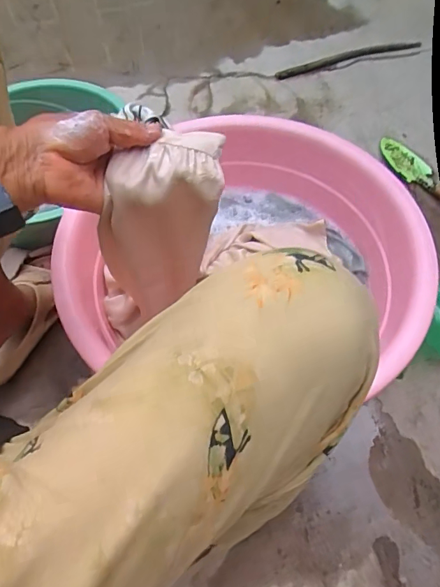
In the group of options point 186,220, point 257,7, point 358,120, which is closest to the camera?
point 186,220

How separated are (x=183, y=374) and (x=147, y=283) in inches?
9.50

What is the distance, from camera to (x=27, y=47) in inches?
43.81

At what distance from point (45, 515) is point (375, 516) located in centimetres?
50.2

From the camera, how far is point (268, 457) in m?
0.237

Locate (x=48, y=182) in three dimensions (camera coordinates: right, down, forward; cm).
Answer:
(-13.0, -8.4, 33.5)

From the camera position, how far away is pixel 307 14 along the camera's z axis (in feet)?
3.898

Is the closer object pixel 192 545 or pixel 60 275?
pixel 192 545

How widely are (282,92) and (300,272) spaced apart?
0.905 meters

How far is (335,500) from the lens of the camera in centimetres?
59.9

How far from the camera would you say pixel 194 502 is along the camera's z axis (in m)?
0.225

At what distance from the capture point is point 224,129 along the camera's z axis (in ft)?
2.285

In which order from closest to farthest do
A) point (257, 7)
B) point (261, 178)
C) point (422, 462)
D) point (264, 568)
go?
point (264, 568), point (422, 462), point (261, 178), point (257, 7)

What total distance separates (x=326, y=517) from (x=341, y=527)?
2.2cm

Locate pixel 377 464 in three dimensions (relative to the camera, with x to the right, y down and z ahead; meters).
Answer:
(0.220, 0.238, 0.617)

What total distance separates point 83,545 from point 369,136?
922mm

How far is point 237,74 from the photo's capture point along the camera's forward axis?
1.052 m

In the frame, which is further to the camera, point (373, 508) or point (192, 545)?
point (373, 508)

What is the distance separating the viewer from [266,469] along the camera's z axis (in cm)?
24.0

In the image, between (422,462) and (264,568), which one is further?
(422,462)

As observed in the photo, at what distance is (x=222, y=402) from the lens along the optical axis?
22.6 centimetres

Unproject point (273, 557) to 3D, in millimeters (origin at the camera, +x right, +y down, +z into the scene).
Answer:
(68, 336, 563)

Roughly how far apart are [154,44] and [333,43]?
49.3cm
